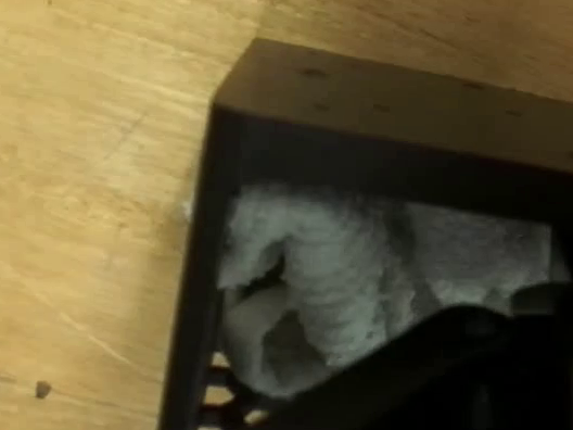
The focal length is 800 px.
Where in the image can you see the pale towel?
[345, 268]

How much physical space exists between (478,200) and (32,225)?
0.18 metres

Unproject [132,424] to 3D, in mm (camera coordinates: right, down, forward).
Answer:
(-50, 71, 293)

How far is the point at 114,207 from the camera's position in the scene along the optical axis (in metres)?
0.27

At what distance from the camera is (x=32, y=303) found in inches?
11.04

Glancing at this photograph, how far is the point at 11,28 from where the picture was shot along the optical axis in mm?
255

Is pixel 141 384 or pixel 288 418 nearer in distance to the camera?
pixel 288 418

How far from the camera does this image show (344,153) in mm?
127

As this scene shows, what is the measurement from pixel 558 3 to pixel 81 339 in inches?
7.57

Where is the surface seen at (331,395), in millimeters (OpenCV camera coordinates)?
(6, 23, 103)

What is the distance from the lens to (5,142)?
0.27 m

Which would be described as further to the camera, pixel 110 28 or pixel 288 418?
pixel 110 28

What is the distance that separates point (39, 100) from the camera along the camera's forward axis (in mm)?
261

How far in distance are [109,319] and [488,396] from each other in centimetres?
18.8

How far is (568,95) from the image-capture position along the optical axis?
0.26 meters

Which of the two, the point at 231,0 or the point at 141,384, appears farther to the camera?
the point at 141,384

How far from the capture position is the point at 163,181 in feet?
0.88

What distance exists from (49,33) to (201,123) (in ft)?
0.17
